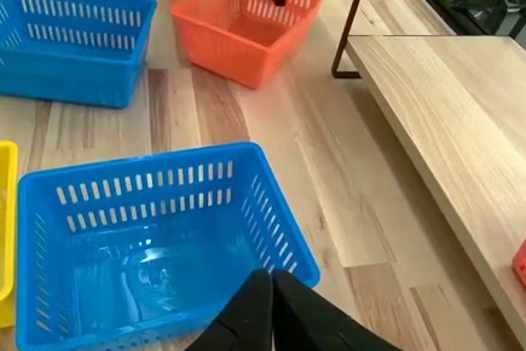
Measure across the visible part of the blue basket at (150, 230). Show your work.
True size ≈ 15.4 cm
Edges: (18, 271), (299, 229)
Size in pixels = √((299 − 18)² + (271 − 229)²) = 284 px
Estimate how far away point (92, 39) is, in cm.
40.4
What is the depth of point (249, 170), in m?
0.276
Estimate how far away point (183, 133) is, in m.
0.354
